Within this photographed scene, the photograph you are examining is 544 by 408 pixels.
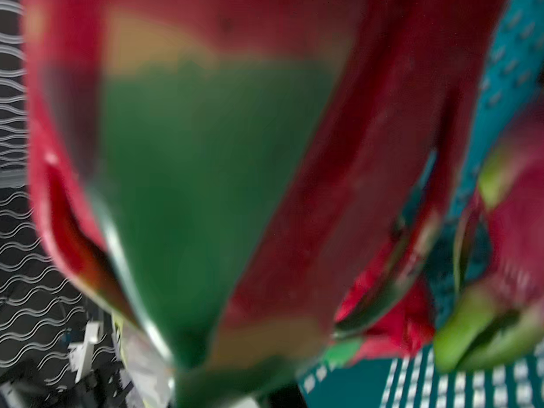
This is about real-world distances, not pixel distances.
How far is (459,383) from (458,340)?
0.080 ft

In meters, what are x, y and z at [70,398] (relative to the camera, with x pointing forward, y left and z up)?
(0.440, 0.320, -0.287)

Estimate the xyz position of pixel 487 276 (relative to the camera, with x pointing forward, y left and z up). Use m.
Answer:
(0.156, -0.101, -0.032)

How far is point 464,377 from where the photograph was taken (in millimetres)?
176

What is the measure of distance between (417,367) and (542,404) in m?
0.062

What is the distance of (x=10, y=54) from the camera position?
14.23 inches

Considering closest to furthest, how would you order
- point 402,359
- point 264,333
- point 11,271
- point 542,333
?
point 264,333, point 542,333, point 402,359, point 11,271

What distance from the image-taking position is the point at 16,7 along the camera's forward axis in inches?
11.75

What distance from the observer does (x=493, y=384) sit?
0.536 feet

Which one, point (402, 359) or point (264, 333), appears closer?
point (264, 333)

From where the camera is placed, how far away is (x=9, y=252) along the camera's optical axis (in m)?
0.687

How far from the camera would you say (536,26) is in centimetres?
16.7

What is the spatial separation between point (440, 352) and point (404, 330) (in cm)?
2.0

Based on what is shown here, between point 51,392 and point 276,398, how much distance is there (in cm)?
56.9

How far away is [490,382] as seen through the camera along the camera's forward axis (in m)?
0.165

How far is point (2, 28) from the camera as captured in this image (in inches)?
12.53

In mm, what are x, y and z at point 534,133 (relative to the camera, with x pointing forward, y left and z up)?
(131, -104, 27)

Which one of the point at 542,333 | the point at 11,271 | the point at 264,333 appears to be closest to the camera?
the point at 264,333

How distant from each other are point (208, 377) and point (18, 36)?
1.574ft

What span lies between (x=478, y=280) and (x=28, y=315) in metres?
0.930

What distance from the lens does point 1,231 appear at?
68.3cm

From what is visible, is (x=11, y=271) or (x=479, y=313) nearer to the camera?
(x=479, y=313)
